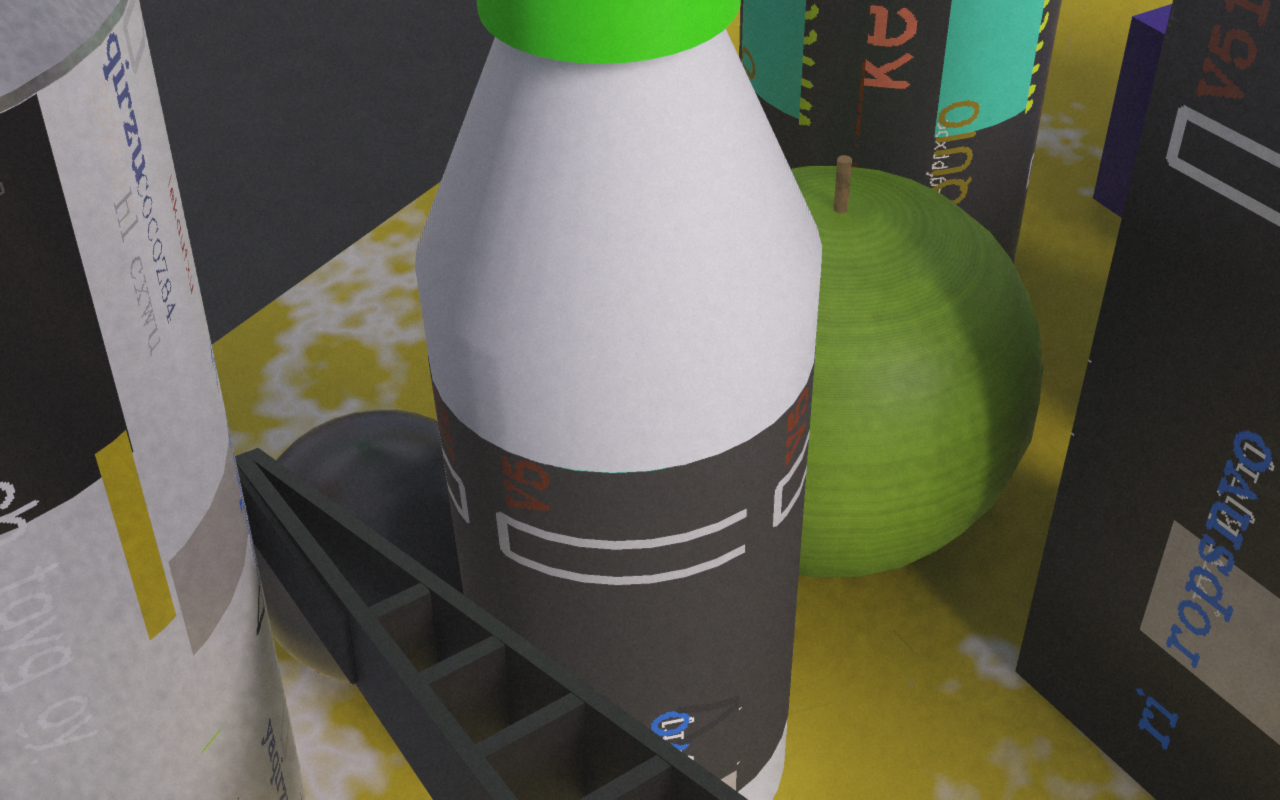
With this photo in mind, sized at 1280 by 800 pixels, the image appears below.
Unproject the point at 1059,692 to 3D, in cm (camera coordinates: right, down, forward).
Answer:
(7.5, 5.2, 25.9)

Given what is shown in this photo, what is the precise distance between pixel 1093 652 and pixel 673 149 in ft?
0.43

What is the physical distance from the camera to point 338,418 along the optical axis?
0.846 feet

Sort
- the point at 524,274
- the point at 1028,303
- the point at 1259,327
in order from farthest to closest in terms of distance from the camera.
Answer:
the point at 1028,303, the point at 1259,327, the point at 524,274

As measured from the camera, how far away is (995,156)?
1.017ft

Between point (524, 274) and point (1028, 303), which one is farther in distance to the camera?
point (1028, 303)

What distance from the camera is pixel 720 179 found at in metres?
0.17

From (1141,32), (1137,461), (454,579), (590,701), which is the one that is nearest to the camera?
(590,701)

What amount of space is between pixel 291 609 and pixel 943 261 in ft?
0.41

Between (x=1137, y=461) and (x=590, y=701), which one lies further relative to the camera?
(x=1137, y=461)

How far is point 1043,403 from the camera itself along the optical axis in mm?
325

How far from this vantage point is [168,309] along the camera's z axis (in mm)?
118

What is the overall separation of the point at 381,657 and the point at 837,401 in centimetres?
12.3

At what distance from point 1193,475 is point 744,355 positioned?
7.9 centimetres

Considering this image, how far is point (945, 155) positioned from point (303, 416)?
152mm

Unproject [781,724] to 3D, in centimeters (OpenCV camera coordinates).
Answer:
(2.3, 5.3, 23.8)

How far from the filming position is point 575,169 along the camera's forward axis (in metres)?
0.16

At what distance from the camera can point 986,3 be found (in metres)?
0.28

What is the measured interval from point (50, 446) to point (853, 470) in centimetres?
15.6

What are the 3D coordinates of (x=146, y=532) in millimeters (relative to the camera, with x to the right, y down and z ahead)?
(-41, 11, 122)

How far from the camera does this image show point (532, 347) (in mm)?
169

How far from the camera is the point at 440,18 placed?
6.313 ft

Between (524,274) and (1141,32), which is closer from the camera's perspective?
(524,274)
